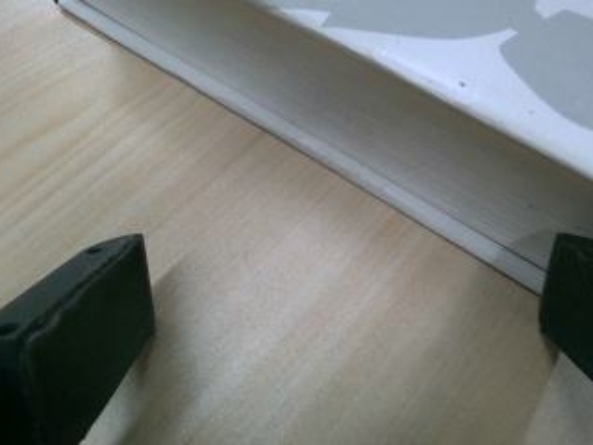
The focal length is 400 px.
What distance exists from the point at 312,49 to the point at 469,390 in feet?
0.282

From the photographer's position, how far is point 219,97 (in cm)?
13.2

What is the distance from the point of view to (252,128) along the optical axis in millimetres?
129

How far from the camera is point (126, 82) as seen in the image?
0.456 ft

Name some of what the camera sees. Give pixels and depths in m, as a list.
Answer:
- book [506,119]: 0.073 m

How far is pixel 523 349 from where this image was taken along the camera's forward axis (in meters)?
0.095

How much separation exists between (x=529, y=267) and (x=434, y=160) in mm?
38

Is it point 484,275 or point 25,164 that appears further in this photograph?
point 25,164

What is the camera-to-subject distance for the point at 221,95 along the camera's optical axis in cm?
13.2

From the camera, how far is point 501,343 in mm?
96

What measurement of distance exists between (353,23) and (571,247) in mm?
62

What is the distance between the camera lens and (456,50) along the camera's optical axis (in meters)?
0.080

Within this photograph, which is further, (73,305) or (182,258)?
(182,258)

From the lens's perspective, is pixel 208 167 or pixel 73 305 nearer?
pixel 73 305

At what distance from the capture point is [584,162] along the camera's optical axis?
0.227 feet

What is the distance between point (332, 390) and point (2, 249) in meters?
0.096

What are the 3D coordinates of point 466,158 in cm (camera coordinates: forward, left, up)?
(8.7, -3.7, 1.4)

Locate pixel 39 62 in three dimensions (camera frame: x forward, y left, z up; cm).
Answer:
(14.4, 9.1, 5.7)
